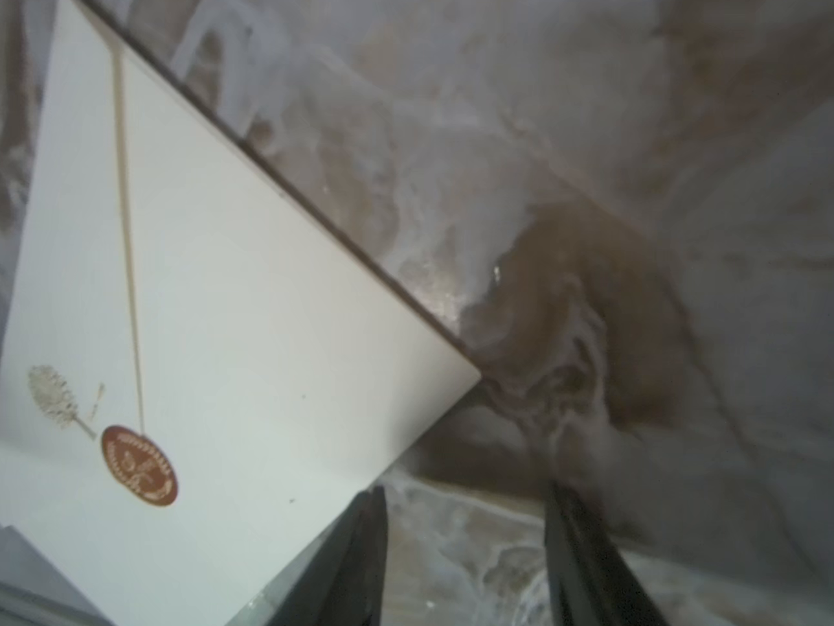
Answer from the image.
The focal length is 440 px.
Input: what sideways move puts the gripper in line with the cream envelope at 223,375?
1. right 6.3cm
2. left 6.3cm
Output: 2.
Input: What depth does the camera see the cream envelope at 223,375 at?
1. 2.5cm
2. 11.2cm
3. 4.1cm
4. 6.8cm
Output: 2.
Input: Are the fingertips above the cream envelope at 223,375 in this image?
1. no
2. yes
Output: 1.
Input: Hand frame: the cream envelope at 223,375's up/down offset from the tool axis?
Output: Up 1.4cm.
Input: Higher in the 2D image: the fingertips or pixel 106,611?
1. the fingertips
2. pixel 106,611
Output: 1.
